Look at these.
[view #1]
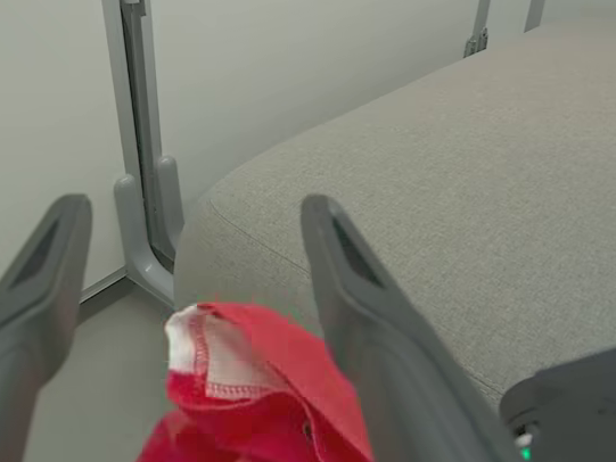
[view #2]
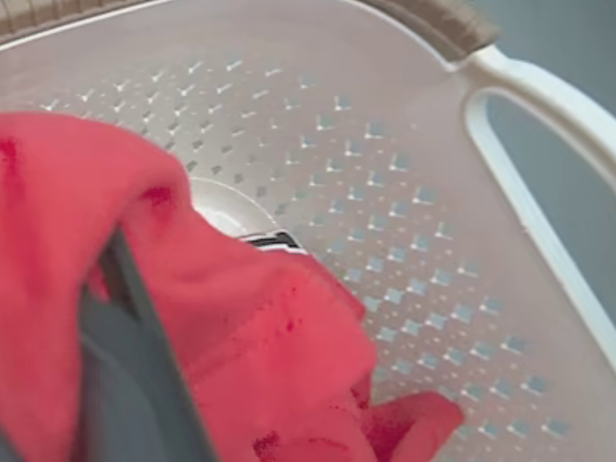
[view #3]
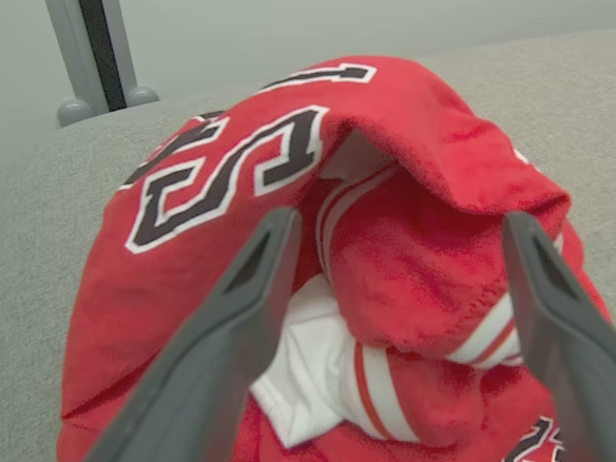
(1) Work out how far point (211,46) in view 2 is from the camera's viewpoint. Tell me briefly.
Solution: Estimated at 9.1 in.
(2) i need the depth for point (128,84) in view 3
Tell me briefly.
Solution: 27.8 in from the camera.
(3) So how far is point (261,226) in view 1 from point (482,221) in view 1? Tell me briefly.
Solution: Just about 7.7 in.
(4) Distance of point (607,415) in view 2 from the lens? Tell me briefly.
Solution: Somewhere near 9.2 in.
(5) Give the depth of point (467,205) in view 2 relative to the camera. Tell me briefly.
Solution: 9.7 in.
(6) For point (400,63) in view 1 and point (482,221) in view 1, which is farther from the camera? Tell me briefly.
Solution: Point (400,63) in view 1 is farther.
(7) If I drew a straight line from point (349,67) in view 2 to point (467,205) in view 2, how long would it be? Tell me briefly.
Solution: Approximately 2.1 in.
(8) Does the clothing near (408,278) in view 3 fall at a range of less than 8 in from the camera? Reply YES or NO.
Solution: YES
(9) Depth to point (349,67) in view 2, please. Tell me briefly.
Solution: It's about 9.4 in away.
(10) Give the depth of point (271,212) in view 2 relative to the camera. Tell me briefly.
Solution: Maybe 12.1 in.
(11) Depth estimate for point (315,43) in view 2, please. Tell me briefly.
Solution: I'd estimate 9.2 in.
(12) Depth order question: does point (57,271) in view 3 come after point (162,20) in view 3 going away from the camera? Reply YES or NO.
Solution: NO
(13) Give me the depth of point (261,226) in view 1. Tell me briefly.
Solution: It's 21.4 in away.
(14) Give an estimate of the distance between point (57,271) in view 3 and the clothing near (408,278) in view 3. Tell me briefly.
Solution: It's about 9.0 in.
